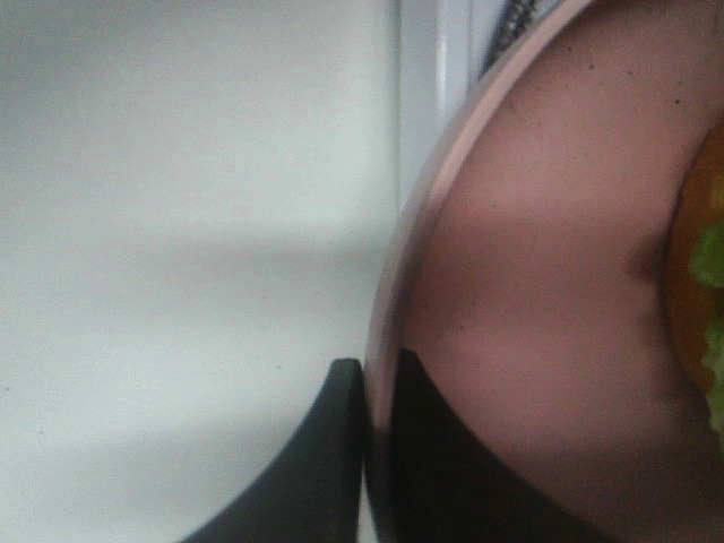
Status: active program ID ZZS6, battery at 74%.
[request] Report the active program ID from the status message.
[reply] The active program ID is ZZS6.
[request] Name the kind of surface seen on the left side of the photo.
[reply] A plain, whitish flat surface
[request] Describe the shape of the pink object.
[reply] Round, with a curved rim
[request] Distance between the surface at (358, 468) and the surface at (298, 157) please
[reply] 11.3 cm
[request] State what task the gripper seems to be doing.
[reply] It seems to be gripping or moving a plate by its rim.
